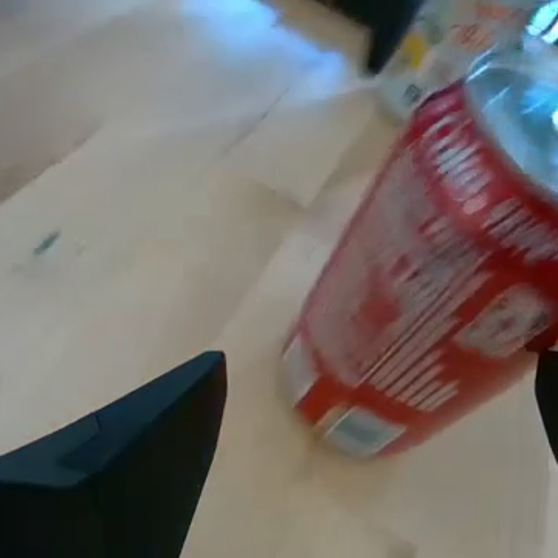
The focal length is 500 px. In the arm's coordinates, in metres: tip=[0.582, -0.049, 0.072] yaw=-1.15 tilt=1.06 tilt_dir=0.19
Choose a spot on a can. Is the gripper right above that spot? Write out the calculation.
Can: pixel (465, 265)
Spot straight below the gripper: (279, 471)
Error right in the image ≈ 0.006 m
Error up in the image ≈ 0.011 m
Image right, in the arm's axes = (cos(yaw), sin(yaw)) = (cos(-1.15), sin(-1.15)) = (0.408, -0.913)
Image up, in the arm's axes = (-sin(yaw), cos(yaw)) = (0.913, 0.408)
Move = error right × image right + error up × image up = 0.006 × (0.408, -0.913) + 0.011 × (0.913, 0.408) = (0.012, -0.001) m
Target = tip + move = (0.582, -0.049) + (0.012, -0.001) = (0.594, -0.050) m
Distance to move = √(0.012² + (-0.001)²) = 0.012 m
Lined up (within 0.02 m)? 0.012 < 0.02, so yes
